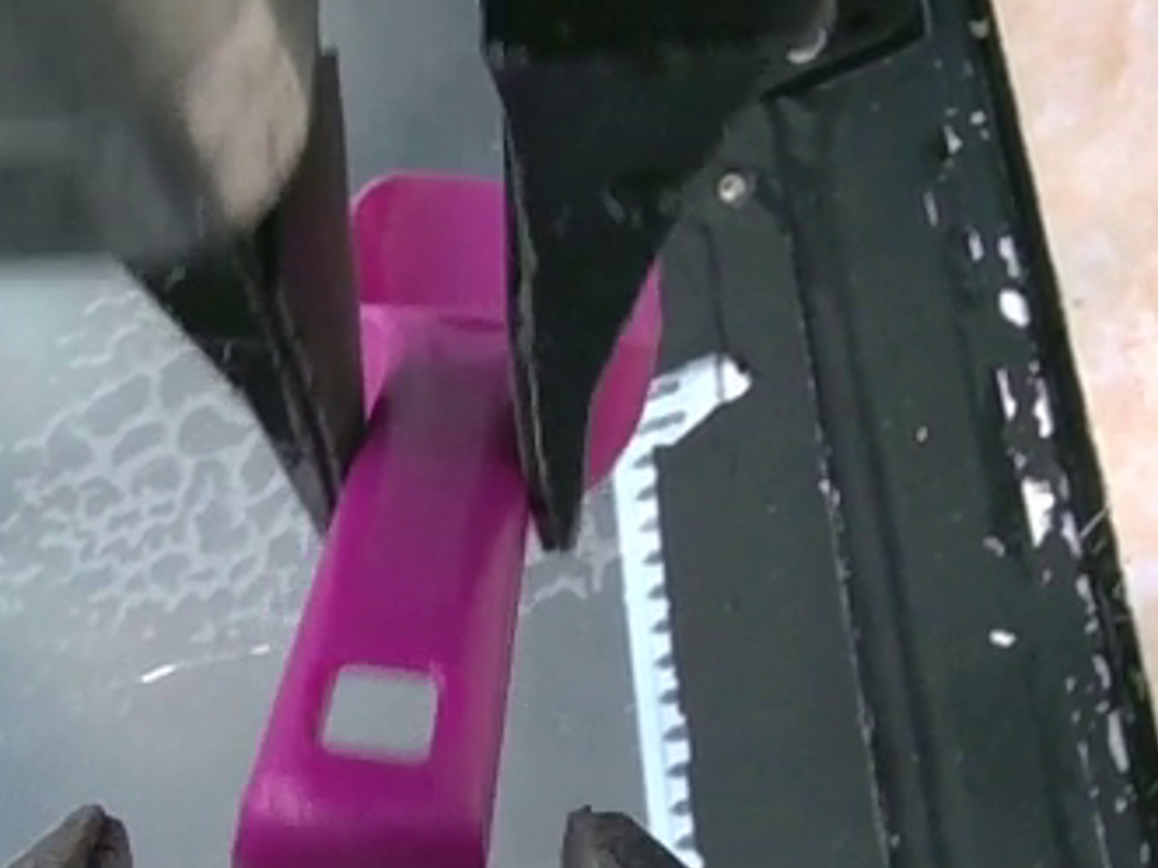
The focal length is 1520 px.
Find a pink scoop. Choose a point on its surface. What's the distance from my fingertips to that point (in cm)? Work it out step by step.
Where the fingertips would meet: pixel (356, 836), depth ≈ 14.9 cm
Pink scoop: pixel (358, 845), depth ≈ 13.3 cm
Ahead = object depth - fingertip depth = 13.3 - 14.9 = -1.6 cm
Right of the fingertips ≈ 0.1 cm
Down from the fingertips ≈ -0.1 cm
Distance = sqrt(ahead^2 + right^2 + down^2) = sqrt((-1.6)^2 + 0.1^2 + (-0.1)^2) = 1.6 cm
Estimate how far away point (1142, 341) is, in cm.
39.7
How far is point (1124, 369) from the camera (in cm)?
39.8
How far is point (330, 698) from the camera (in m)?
0.146
